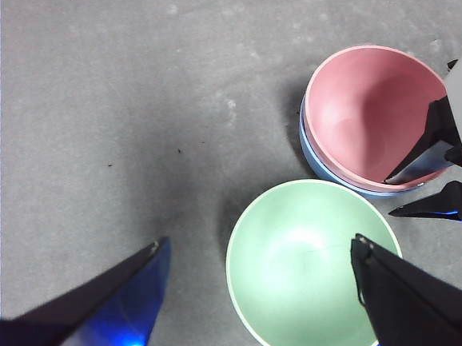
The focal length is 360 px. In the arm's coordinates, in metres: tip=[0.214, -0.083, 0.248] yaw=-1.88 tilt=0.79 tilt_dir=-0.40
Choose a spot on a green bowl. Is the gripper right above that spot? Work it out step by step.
Green bowl: pixel (292, 280)
Where the gripper would land: (244, 297)
Gap right in the picture ~ 0.049 m
Gap up in the picture ~ 0.021 m
Picture right, in the arm's axes = (cos(yaw), sin(yaw)) = (cos(-1.88), sin(-1.88)) = (-0.304, -0.953)
Picture up, in the arm's axes = (-sin(yaw), cos(yaw)) = (0.953, -0.304)
Move = gap right * picture right + gap up * picture up = 0.049 * (-0.304, -0.953) + 0.021 * (0.953, -0.304) = (0.005, -0.053) m
Target = tip + move = (0.214, -0.083) + (0.005, -0.053) = (0.219, -0.136) m
Distance to move = sqrt(0.005**2 + (-0.053)**2) = 0.053 m
Lined up (within 0.02 m)? 0.053 >= 0.02, so no
